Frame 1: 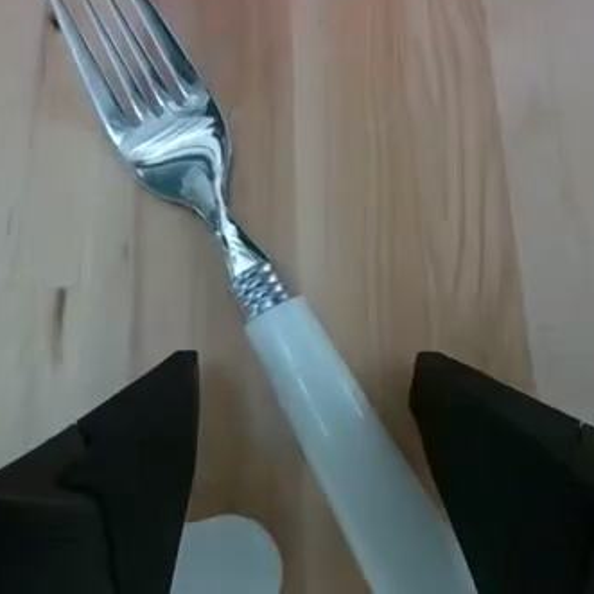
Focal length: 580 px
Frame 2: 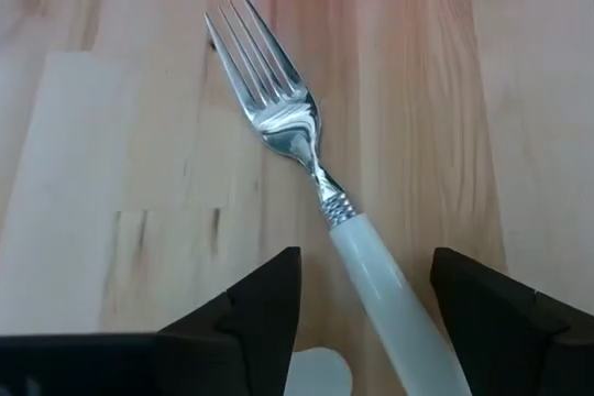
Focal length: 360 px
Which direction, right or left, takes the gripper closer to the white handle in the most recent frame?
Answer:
right
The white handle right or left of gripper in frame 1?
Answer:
right
